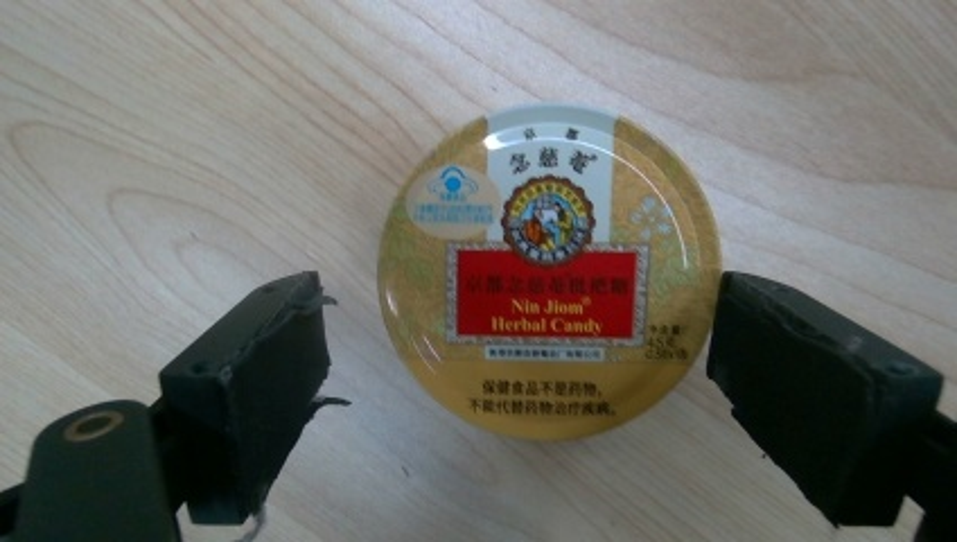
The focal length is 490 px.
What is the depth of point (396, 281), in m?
0.099
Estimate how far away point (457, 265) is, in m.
0.098
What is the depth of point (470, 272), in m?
0.098
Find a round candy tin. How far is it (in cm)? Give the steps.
Position in the image: (549, 254)
Edges: (549, 107), (549, 439)
Size in the image = 439 - 107 = 332 px
Actual size ≈ 6.6 cm
Distance = focal length × actual size / size in the image = 490 × 6.6 / 332 = 9.7 cm
